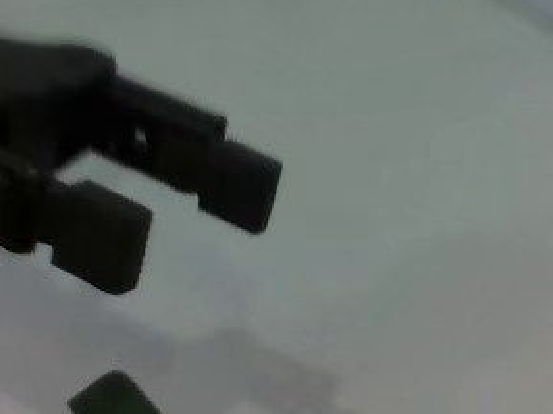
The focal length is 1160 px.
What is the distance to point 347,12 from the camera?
27.04 inches

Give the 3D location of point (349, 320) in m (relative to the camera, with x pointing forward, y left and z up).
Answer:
(0.466, -0.029, -0.045)

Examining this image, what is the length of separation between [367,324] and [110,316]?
0.103 meters

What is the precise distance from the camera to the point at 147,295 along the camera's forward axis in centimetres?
48.3

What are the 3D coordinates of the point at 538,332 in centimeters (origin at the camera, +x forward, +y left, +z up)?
(45.7, -10.1, -4.8)

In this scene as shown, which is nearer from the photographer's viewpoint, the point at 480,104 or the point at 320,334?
the point at 320,334

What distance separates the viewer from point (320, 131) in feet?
1.917

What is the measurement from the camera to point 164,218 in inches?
20.84

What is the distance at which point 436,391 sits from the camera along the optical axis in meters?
0.432

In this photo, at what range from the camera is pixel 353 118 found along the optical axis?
0.592m

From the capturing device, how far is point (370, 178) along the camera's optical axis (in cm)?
54.7

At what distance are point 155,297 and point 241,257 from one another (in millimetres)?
43

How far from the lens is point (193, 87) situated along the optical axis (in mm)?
627

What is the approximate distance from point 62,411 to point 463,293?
0.165 metres

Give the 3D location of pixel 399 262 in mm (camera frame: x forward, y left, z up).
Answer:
(495, -52, -23)

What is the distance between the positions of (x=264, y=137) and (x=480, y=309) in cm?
16.0

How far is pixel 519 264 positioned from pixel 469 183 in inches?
2.38

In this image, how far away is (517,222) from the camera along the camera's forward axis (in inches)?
20.26

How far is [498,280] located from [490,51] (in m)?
0.193

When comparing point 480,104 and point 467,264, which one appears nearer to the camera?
point 467,264
